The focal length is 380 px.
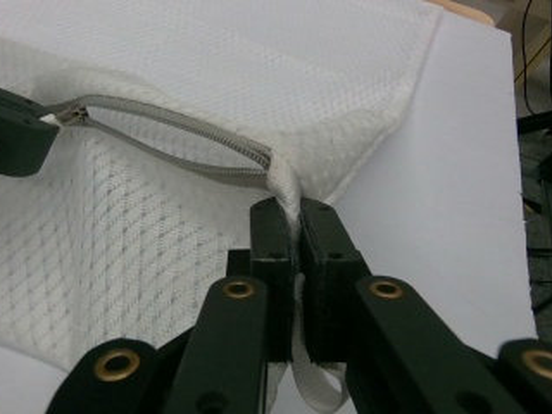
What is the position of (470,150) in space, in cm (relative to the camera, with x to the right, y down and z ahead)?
(13.6, -4.0, 27.0)

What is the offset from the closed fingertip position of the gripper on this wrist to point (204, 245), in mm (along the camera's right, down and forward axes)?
(-35, 11, 53)

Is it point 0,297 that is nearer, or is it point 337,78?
point 0,297

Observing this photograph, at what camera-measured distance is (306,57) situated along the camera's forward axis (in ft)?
0.988

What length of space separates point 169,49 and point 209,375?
10.75 inches

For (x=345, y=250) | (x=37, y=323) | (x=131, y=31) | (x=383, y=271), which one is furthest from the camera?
(x=131, y=31)

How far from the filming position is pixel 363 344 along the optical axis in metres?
0.073

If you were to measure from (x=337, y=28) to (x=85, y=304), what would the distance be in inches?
12.03

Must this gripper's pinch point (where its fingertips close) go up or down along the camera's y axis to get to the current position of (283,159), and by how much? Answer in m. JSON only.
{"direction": "up", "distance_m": 0.023}

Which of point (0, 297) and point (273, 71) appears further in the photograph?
point (273, 71)

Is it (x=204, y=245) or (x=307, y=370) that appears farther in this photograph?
(x=204, y=245)

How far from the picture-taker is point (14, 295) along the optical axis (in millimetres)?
161

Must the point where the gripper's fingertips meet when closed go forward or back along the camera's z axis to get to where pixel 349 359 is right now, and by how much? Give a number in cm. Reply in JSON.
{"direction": "back", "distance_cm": 3.3}

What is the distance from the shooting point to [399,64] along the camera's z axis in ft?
1.051

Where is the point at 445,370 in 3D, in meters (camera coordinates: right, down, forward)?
(0.024, 0.023, 0.053)

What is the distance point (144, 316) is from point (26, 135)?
0.088 metres

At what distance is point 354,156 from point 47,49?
22.0cm

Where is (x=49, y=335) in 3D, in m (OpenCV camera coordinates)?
(-0.097, 0.055, 0.154)

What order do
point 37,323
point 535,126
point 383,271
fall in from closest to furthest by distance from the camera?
point 37,323 → point 383,271 → point 535,126

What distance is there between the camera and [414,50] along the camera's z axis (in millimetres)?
340

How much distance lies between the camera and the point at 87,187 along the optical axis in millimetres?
173

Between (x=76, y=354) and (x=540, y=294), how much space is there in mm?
1236

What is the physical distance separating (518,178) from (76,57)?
1.027 feet

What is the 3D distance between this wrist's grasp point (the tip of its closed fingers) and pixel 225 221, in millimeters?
62

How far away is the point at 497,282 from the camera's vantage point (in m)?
0.207

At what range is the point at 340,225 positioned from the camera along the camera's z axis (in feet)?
0.303

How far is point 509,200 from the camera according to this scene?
24.7cm
